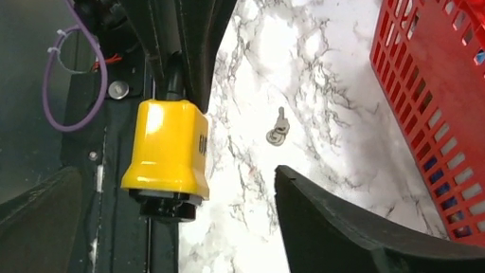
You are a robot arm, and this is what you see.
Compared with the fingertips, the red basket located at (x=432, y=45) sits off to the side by 22.0 centimetres right.
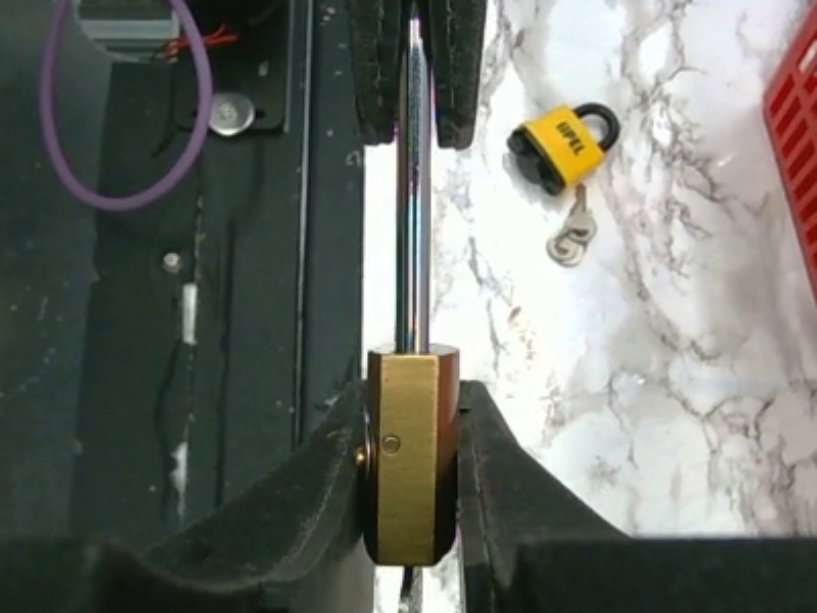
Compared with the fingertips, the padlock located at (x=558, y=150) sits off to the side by 7.2 centimetres right.
